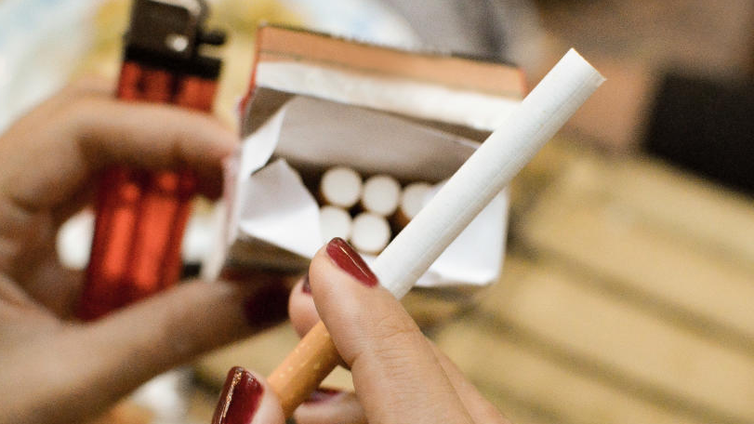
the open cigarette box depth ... 15.9 centimeters
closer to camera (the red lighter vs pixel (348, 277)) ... Pixel (348, 277)
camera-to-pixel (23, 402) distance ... 18.9 centimeters
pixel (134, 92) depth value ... 19.8 centimeters
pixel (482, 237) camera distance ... 16.4 centimeters
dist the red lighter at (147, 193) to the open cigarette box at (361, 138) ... 6.9 centimeters
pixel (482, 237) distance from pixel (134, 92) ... 9.4 centimeters
